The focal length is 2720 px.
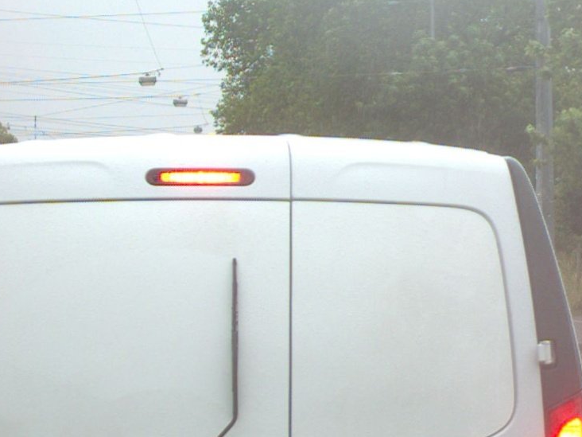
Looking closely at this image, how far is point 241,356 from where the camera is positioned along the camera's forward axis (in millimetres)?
5769

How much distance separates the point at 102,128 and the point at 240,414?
673 millimetres

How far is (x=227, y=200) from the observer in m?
6.48

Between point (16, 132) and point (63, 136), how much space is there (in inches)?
3.8

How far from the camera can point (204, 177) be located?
19.2ft

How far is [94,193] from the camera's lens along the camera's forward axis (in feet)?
19.4

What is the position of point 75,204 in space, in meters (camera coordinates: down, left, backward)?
(-0.03, 0.46, -5.89)

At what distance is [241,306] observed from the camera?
5.78m

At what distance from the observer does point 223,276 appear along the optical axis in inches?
229

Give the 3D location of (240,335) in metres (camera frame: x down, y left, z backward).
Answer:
(0.25, 0.11, -5.79)

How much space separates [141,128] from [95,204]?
198 millimetres

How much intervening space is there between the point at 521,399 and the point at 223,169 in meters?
0.81

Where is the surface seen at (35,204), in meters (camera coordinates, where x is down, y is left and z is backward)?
(-0.03, 0.55, -5.90)

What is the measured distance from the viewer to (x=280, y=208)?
5834 mm

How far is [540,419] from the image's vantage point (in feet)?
19.1

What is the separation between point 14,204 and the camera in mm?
5910
